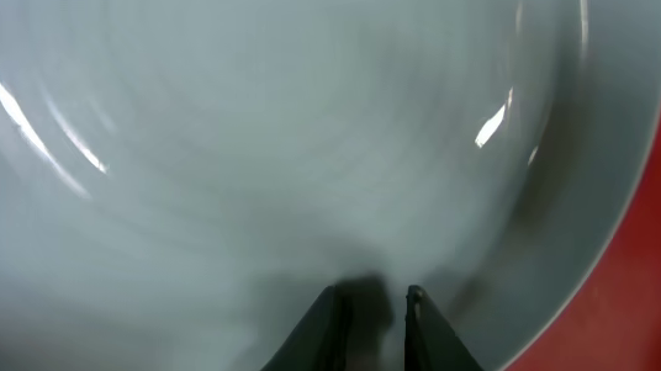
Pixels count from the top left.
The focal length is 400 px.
The vertical component of the light-blue plate at (290, 102)'s offset from the gripper axis, in the wrist image, is 4.4 cm up.
Measured left/right from the fingertips, the light-blue plate at (290, 102) sits 1.9 cm to the left.
In the pointing direction, the distance still to close between the jaws and the light-blue plate at (290, 102) is 1.9 cm.
